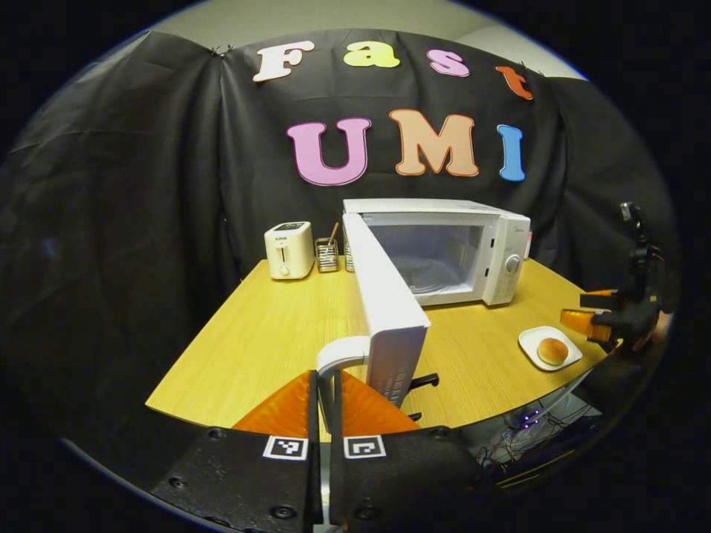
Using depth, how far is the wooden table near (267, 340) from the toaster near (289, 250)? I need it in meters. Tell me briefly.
The wooden table near (267, 340) and the toaster near (289, 250) sit about 0.319 m from each other.
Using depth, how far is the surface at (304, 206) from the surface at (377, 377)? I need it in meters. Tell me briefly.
The surface at (304, 206) and the surface at (377, 377) sit about 0.805 m from each other.
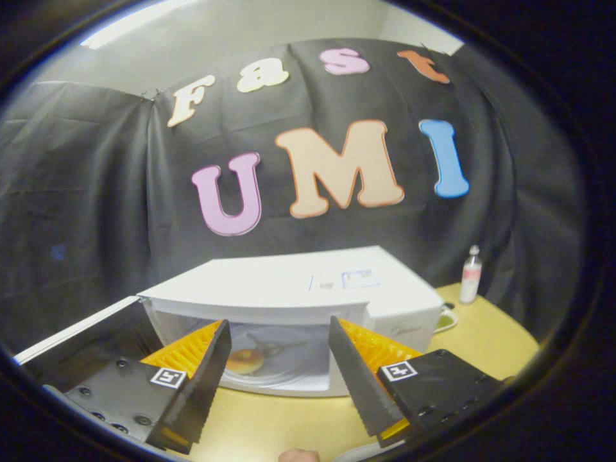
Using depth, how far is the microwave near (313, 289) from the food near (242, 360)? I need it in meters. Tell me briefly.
The microwave near (313, 289) and the food near (242, 360) sit about 0.233 m from each other.
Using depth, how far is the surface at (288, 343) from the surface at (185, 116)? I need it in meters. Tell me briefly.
The surface at (288, 343) and the surface at (185, 116) sit about 0.989 m from each other.
